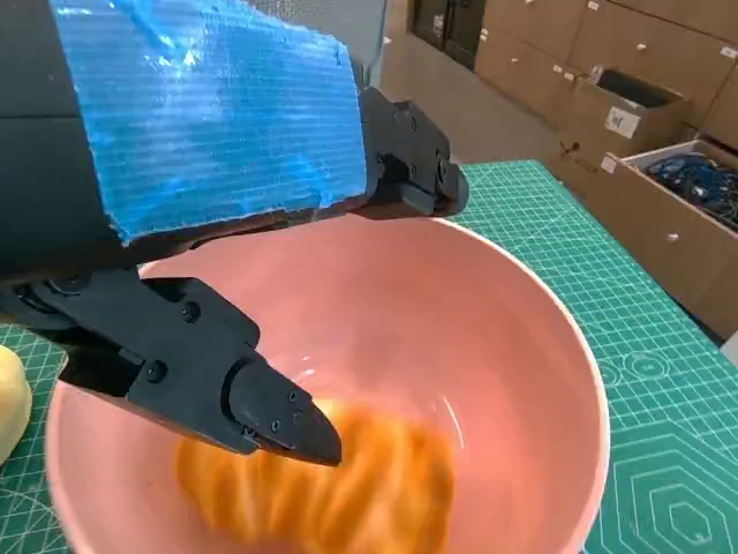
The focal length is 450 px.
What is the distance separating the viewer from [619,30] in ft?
5.23

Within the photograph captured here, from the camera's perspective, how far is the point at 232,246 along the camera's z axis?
9.00 inches

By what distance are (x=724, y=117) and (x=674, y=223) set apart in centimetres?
40.1

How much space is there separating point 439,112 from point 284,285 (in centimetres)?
198.0

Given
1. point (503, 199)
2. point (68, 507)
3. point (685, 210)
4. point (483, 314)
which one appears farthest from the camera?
point (685, 210)

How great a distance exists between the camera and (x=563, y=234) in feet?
1.34

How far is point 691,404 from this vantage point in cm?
27.9

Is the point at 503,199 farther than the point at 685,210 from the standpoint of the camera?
No

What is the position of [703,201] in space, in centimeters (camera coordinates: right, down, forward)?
(99.2, -23.1, 131.9)

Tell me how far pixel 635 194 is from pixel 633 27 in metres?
0.64

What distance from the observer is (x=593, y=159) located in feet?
5.27

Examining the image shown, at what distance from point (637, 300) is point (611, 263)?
4.4 centimetres

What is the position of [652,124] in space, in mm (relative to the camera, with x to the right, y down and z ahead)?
(924, -506, 1453)

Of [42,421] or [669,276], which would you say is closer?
[42,421]

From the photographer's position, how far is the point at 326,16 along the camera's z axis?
759 millimetres

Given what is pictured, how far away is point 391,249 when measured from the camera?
0.803 ft

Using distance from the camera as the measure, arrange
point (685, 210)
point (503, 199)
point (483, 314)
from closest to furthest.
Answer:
1. point (483, 314)
2. point (503, 199)
3. point (685, 210)

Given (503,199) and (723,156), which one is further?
(723,156)

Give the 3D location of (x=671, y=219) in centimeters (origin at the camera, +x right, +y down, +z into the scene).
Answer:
(88.4, -17.4, 130.1)

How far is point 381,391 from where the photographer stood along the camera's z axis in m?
0.26

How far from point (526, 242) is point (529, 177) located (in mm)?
121

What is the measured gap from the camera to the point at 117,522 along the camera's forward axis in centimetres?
14.4

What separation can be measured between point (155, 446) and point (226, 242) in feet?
0.32
